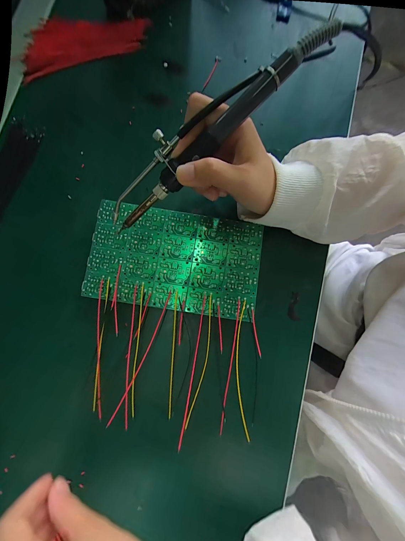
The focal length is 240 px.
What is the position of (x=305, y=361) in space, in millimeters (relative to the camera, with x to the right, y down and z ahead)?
(118, 104, 274)

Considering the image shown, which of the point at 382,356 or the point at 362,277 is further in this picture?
the point at 362,277

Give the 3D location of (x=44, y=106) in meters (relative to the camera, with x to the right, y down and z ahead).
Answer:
(-0.191, -0.197, 0.288)

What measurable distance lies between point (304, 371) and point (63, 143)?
38.3 centimetres

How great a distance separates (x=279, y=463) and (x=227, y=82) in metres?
0.515

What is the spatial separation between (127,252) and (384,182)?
0.846 feet

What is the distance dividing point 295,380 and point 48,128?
1.343ft

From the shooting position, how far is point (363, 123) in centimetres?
32.1

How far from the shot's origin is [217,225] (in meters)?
0.253

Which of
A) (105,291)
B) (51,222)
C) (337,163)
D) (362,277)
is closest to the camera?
(337,163)

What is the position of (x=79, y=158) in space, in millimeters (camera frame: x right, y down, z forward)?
(-141, -128, 273)

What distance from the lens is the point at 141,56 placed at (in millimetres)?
294

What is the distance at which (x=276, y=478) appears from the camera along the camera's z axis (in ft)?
0.763

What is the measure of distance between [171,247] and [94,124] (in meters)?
0.184

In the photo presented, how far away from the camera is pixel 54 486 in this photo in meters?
0.181

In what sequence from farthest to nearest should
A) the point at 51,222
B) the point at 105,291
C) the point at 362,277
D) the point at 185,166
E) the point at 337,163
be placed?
the point at 362,277 → the point at 51,222 → the point at 105,291 → the point at 337,163 → the point at 185,166

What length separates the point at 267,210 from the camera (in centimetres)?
21.2

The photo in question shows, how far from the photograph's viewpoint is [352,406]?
22.0 centimetres

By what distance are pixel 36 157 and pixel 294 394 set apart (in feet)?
1.296

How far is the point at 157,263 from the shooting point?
0.803ft

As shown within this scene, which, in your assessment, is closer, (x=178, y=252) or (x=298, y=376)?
(x=178, y=252)

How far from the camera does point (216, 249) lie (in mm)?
249

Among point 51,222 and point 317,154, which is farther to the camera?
point 51,222
